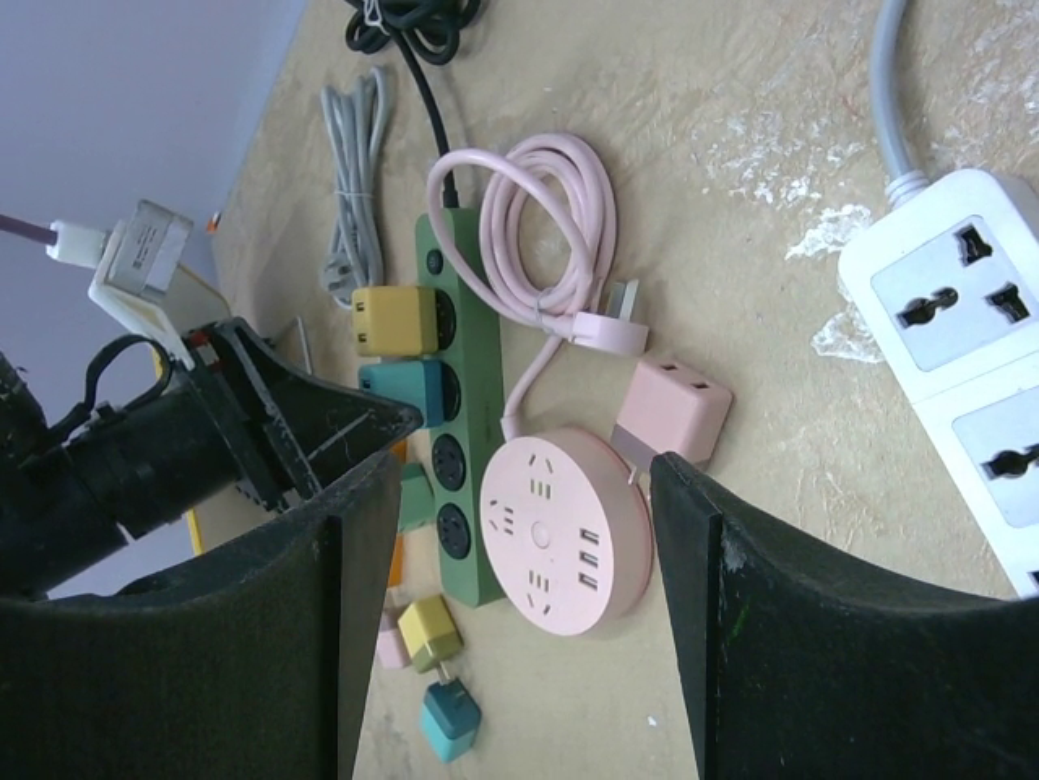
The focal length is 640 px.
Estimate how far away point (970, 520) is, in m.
0.212
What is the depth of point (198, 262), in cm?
90.4
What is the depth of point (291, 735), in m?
0.082
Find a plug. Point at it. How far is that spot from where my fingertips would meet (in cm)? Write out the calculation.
Where the fingertips would meet: at (525, 466), depth ≈ 15.0 cm
Plug: at (672, 410), depth ≈ 27.0 cm
Ahead = object depth − fingertip depth = 27.0 − 15.0 = 12.0 cm
Right of the fingertips ≈ 6.1 cm
Down from the fingertips ≈ -1.1 cm
Total distance = √(ahead² + right² + down²) = √(12.0² + 6.1² + (-1.1)²) = 13.5 cm
